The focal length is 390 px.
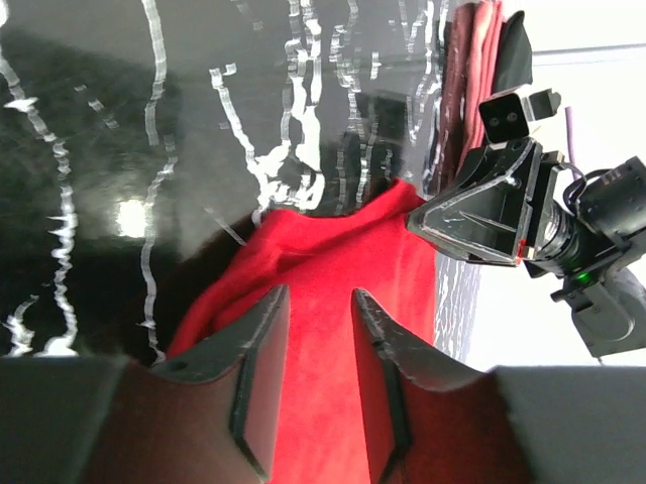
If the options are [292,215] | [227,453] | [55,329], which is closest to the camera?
[227,453]

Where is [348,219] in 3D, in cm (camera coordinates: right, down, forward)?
(1.5, -1.6, 24.1)

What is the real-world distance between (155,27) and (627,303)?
39.8 centimetres

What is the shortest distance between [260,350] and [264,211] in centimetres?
10.2

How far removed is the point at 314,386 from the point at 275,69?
0.146 metres

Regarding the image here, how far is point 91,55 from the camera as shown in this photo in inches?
4.18

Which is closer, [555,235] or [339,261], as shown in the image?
[339,261]

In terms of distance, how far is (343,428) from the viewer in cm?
21.8

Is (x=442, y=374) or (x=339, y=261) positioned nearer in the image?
(x=442, y=374)

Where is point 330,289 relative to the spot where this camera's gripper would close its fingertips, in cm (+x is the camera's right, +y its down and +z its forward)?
(0.5, 0.3, 5.2)

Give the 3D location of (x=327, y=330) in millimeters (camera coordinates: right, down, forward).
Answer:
(2, 42, 195)

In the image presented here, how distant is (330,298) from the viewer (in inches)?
7.86

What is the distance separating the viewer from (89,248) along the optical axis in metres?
0.115

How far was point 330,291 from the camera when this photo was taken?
0.658 ft

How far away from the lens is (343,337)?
0.206 meters

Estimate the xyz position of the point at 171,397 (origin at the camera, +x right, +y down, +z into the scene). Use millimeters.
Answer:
(-18, 18, 45)

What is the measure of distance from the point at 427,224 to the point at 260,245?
145 millimetres

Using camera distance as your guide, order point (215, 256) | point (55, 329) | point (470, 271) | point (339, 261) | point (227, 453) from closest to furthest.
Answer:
1. point (227, 453)
2. point (55, 329)
3. point (215, 256)
4. point (339, 261)
5. point (470, 271)

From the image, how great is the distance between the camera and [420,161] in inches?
13.36

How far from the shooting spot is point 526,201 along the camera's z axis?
0.980 ft

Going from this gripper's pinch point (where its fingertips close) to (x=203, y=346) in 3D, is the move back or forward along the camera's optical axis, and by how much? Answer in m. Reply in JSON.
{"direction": "back", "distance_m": 0.063}

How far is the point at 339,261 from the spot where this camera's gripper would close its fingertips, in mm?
65

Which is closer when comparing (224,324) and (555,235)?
(224,324)

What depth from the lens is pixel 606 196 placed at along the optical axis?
325mm

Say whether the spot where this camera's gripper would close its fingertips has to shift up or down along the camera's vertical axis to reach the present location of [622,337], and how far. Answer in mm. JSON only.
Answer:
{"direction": "down", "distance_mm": 60}

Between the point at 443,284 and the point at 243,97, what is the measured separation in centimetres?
39.2

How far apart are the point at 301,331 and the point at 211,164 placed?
83 mm
